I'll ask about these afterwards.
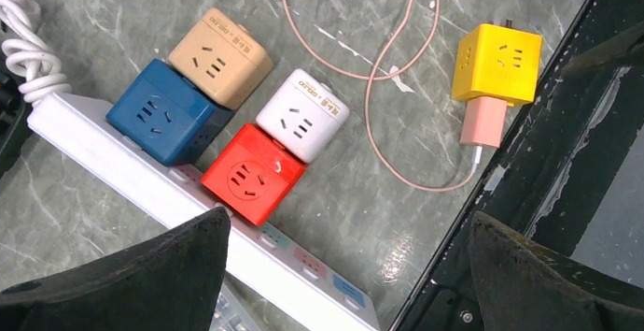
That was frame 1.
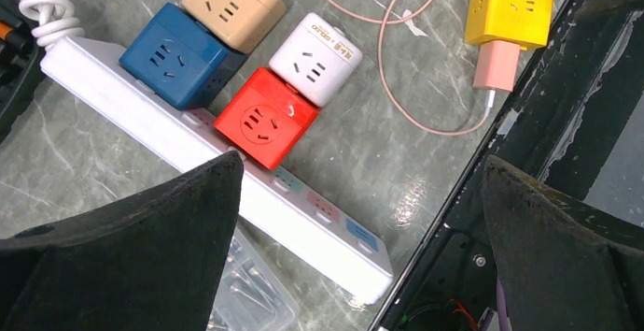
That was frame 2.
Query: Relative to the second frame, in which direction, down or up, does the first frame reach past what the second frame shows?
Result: up
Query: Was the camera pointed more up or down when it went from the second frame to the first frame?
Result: up
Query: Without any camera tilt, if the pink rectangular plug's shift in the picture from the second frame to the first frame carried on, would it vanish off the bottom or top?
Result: bottom
